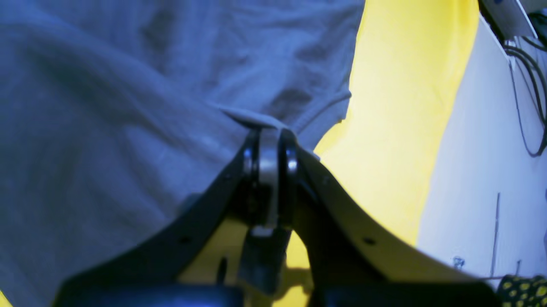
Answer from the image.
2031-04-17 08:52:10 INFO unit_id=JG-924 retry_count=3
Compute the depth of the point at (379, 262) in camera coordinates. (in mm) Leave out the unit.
50
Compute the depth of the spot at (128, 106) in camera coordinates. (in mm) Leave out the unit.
134
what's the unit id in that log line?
the unit id is JG-924.
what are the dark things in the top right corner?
black cables
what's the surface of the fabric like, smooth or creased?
creased, with soft folds
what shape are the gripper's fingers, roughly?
long and thin
